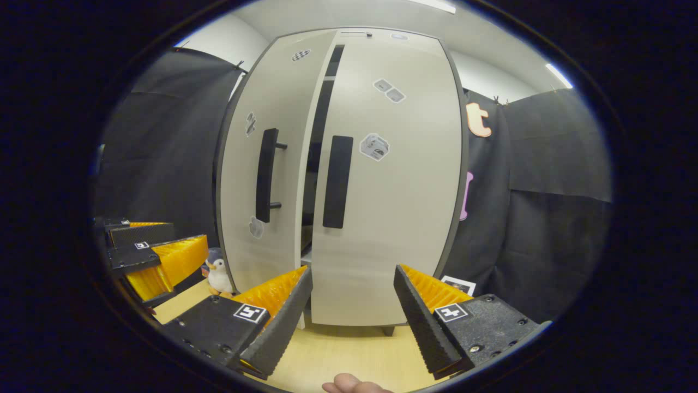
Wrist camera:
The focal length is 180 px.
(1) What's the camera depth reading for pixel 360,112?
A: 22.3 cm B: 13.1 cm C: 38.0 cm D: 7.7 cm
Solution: A: 22.3 cm
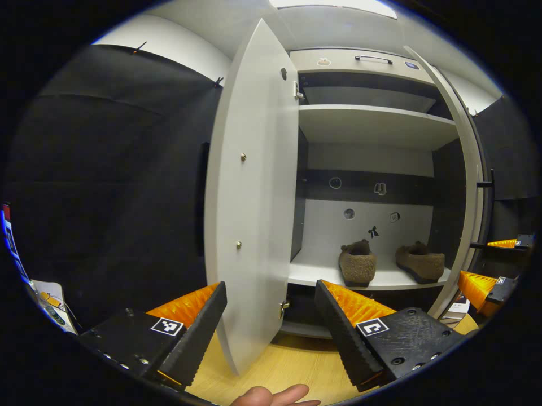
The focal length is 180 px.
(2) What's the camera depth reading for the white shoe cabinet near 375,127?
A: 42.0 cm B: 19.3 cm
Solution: A: 42.0 cm
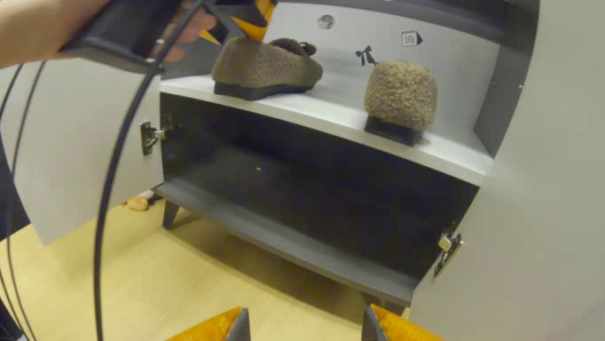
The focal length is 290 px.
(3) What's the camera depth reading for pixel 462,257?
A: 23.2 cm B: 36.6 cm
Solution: A: 23.2 cm
